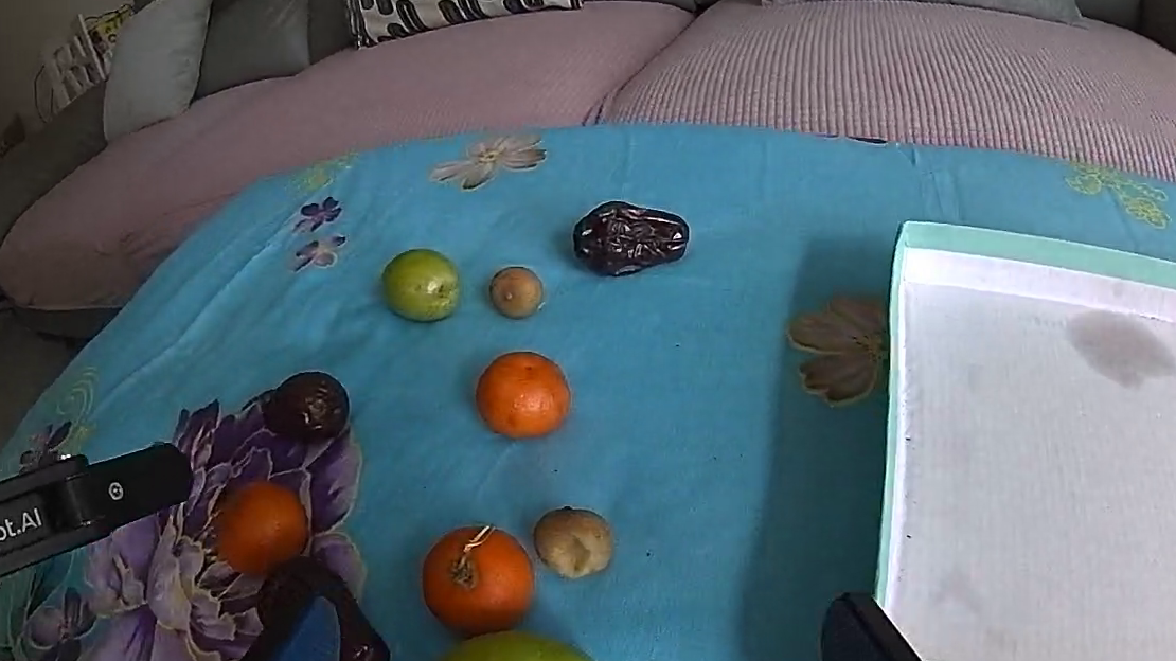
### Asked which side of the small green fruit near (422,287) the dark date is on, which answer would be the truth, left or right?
right

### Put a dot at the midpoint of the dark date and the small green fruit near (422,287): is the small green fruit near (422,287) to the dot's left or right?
left

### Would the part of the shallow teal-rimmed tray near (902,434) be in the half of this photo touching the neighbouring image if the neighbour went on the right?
yes

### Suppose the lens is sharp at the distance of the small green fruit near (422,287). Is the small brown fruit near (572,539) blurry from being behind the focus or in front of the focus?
in front of the focus

